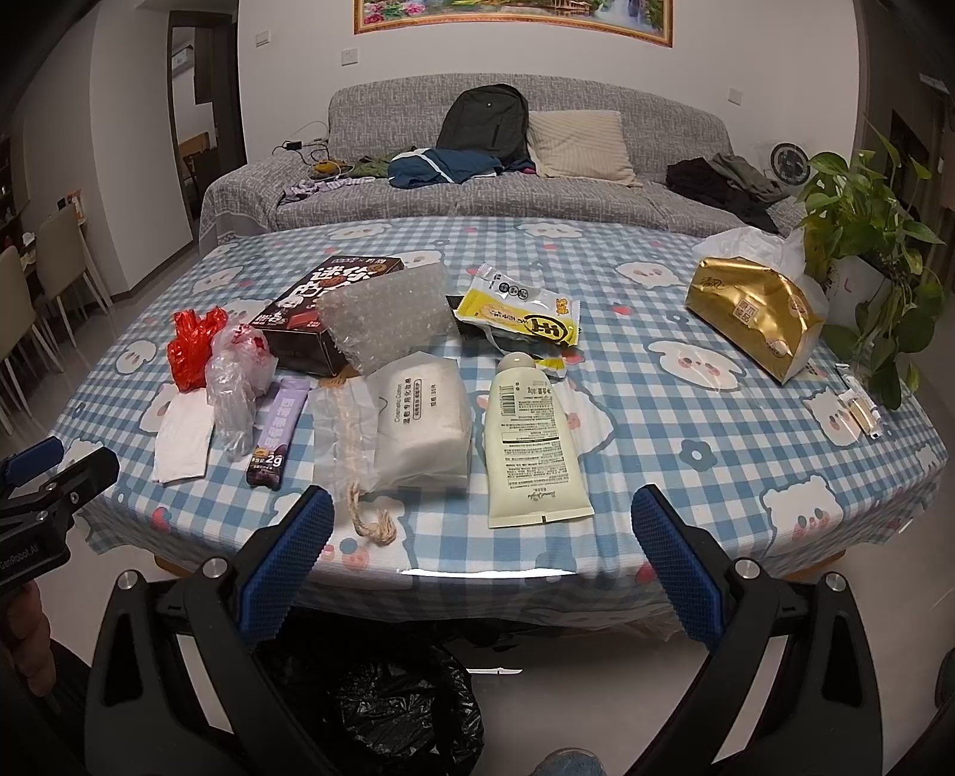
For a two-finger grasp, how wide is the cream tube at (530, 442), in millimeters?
Roughly 57 millimeters.

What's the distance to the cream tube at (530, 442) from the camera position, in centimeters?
Roughly 23 centimeters.

